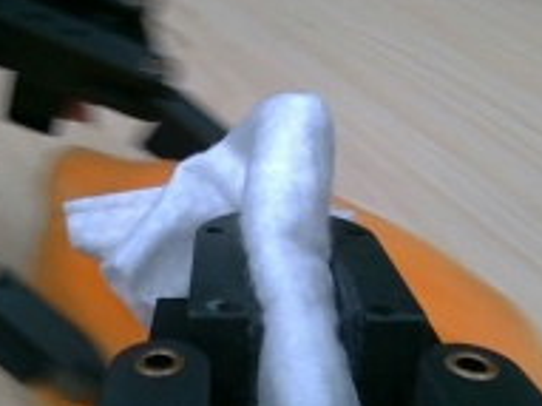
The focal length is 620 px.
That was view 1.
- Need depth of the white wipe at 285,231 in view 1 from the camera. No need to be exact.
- 90 millimeters
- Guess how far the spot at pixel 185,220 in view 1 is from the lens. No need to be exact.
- 114 millimeters
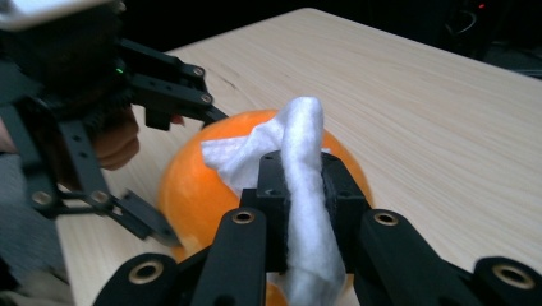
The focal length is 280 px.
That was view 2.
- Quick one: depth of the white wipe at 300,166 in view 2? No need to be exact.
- 87 millimeters
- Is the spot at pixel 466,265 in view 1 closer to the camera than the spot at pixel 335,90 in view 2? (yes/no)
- yes
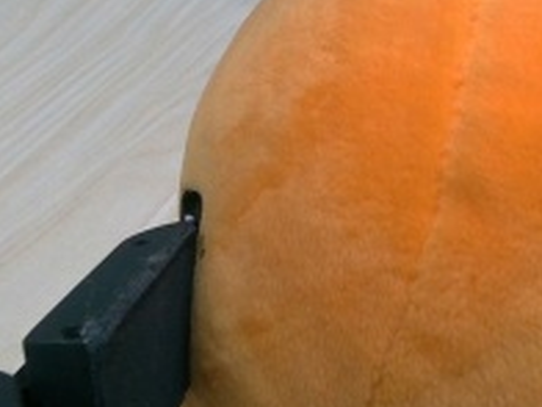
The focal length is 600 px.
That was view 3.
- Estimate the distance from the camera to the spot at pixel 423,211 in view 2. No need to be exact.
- 252 millimeters
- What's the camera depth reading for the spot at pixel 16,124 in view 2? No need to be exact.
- 132 millimeters
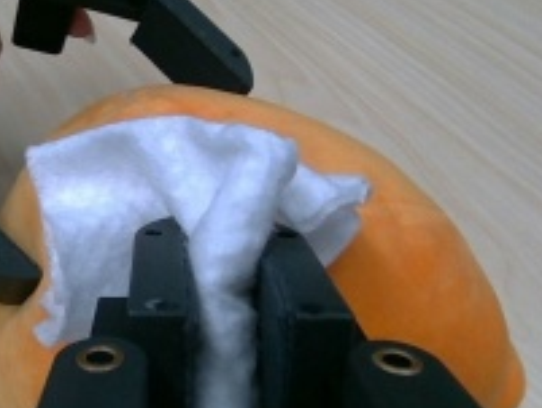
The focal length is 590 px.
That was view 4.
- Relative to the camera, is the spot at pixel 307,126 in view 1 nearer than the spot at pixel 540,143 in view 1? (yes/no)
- yes
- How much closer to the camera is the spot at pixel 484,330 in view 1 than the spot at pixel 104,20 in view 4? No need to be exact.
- 75 millimeters
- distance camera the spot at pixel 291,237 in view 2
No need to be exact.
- 77 millimeters
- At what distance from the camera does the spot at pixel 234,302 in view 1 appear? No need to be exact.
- 76 millimeters
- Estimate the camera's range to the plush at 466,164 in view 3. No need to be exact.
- 65 millimeters
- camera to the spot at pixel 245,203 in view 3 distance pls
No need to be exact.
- 80 millimeters
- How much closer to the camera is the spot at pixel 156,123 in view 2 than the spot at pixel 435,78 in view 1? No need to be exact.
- 182 millimeters
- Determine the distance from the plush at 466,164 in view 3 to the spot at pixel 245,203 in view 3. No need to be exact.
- 29 millimeters
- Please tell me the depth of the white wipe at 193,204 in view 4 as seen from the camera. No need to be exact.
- 100 millimeters
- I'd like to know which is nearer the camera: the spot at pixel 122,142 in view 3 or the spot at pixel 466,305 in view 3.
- the spot at pixel 466,305 in view 3
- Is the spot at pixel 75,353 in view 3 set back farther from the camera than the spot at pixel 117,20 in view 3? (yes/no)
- no
